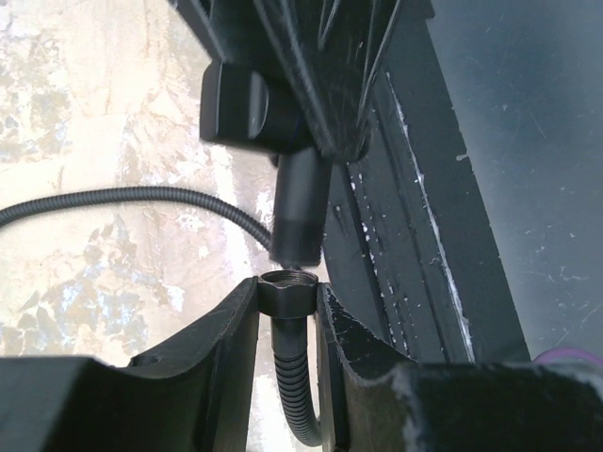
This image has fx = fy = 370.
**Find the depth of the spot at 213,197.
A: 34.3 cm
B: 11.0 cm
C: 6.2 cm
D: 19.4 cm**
A

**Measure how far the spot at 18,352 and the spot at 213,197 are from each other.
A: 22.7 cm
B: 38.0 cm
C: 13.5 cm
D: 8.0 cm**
A

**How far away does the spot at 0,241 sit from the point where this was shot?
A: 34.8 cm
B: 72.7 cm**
A

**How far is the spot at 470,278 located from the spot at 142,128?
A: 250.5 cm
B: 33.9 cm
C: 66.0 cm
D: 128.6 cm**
B

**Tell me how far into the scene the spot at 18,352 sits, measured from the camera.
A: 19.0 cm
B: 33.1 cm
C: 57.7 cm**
B

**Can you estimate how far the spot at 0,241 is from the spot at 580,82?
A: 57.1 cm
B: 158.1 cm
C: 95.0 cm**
A

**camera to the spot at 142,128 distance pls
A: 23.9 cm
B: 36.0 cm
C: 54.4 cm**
B

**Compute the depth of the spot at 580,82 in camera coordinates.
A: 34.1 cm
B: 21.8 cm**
A

